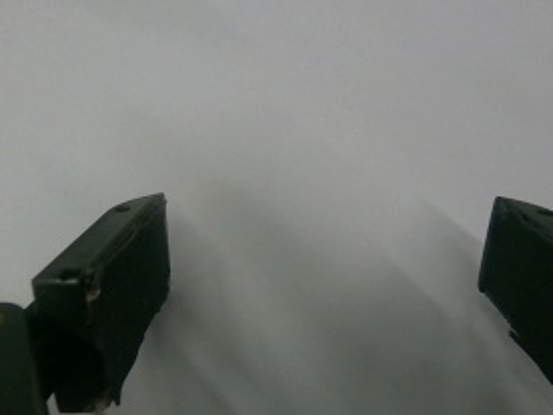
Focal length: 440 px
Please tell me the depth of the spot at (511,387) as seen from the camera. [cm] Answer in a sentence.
The range from the camera to the spot at (511,387) is 11.8 centimeters.
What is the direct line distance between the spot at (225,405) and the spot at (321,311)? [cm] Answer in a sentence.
The actual distance between the spot at (225,405) and the spot at (321,311) is close to 3.5 centimeters.
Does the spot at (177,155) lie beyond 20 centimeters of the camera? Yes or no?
no
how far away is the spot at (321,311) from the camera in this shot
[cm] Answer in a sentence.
The z-distance from the camera to the spot at (321,311) is 12.2 centimeters.
